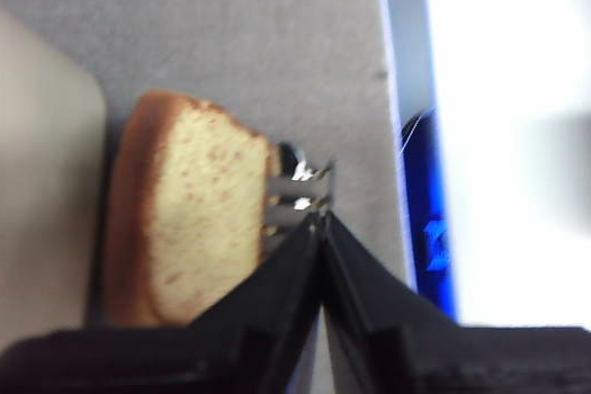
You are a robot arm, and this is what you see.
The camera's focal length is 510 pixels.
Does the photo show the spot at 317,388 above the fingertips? No.
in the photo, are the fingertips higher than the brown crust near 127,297 Yes.
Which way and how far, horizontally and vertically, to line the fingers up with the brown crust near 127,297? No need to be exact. Left: 77 millimetres, down: 65 millimetres.
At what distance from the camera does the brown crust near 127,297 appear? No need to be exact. Approx. 205 millimetres.
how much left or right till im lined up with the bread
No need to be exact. Left: 59 millimetres.
